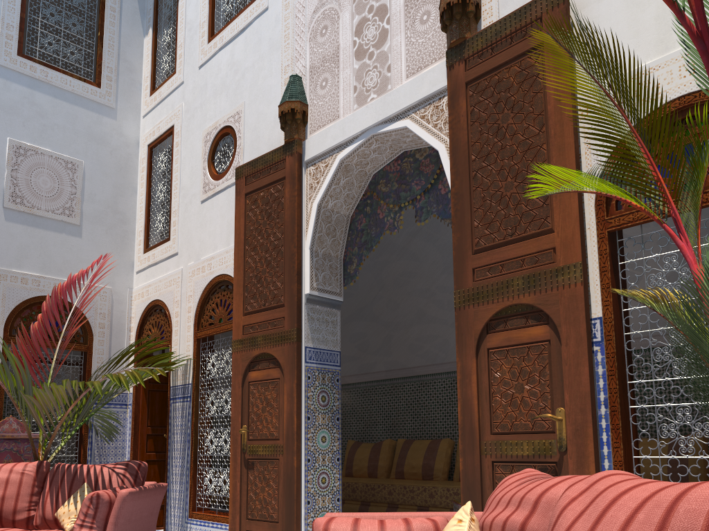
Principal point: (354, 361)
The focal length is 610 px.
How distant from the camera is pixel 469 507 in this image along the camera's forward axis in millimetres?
1335

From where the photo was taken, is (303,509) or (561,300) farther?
(303,509)

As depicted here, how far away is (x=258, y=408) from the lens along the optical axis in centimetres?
355

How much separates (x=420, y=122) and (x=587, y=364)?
1488 millimetres

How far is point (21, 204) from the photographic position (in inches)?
181

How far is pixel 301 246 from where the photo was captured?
3478 mm

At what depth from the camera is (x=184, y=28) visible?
4.89 metres

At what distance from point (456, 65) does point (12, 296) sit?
11.7 feet

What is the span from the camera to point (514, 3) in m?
2.61

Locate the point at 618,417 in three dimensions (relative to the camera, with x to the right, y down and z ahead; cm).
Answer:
(93, 20, 213)

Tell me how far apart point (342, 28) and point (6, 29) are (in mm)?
2953

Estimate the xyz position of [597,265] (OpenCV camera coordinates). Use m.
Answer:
(0.89, -0.35, 2.23)

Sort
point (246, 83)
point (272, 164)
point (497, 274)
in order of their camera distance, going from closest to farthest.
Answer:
point (497, 274)
point (272, 164)
point (246, 83)

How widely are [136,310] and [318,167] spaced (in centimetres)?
237

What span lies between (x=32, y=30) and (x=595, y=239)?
696 centimetres

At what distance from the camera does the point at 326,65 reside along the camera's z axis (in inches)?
138

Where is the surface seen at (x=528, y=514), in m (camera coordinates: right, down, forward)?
(0.34, 0.30, 1.19)

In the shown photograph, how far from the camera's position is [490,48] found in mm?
2596

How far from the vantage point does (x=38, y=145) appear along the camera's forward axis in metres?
4.74

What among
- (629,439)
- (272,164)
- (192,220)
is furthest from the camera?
(192,220)

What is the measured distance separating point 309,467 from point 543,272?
169cm

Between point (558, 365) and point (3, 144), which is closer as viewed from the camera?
point (558, 365)
